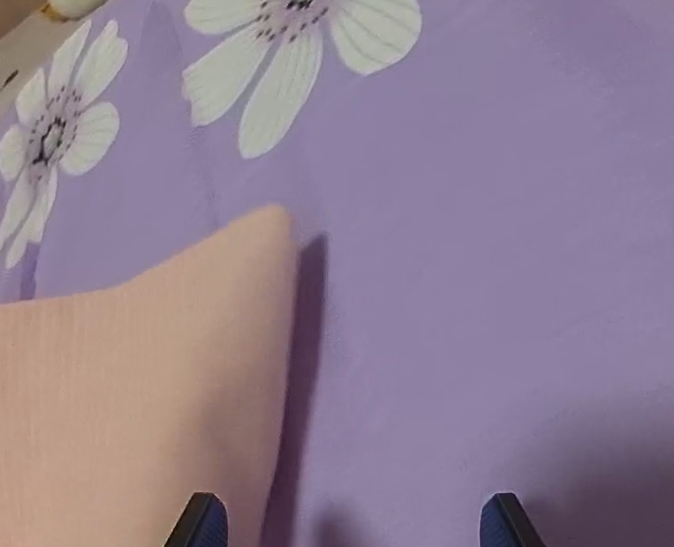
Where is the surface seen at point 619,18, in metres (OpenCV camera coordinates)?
(0.121, -0.119, 0.200)

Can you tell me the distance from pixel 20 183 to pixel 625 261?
21.47 inches

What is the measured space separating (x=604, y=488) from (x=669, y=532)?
0.068 ft

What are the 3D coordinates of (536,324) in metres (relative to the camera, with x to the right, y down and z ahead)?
(0.058, 0.014, 0.151)

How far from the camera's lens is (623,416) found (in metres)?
0.124

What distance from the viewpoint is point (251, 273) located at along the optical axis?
0.622ft

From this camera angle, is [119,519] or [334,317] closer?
[119,519]

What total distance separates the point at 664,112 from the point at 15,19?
1.447 metres

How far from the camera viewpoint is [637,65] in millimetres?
183

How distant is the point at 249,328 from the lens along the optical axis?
179mm

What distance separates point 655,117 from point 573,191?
0.047 m

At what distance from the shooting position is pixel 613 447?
12.0cm

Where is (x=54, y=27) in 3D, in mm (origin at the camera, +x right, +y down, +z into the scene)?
(-493, -456, 806)

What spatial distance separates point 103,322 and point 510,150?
0.553 ft

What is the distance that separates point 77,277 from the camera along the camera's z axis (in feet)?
1.061

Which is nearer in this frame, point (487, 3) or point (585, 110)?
point (585, 110)

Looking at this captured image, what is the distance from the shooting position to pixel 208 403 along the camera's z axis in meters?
0.167

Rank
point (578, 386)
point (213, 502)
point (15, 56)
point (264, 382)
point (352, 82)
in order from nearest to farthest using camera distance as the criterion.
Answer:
point (213, 502)
point (578, 386)
point (264, 382)
point (352, 82)
point (15, 56)

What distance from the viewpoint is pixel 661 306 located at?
0.134m

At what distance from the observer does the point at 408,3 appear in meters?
0.265

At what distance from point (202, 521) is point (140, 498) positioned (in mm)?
70

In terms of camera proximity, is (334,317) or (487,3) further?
(487,3)

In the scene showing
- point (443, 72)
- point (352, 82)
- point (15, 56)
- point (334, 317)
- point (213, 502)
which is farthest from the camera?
point (15, 56)
